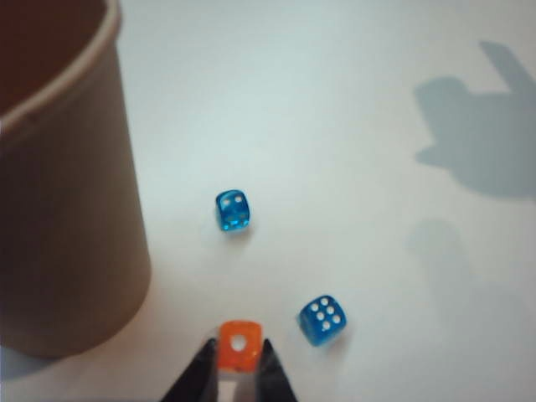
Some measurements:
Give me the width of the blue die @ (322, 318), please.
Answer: 1.5 cm
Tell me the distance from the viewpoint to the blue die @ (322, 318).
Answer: 12.2 cm
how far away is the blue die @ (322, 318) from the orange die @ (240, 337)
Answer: 3.2 cm
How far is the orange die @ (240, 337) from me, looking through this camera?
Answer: 10.2 cm
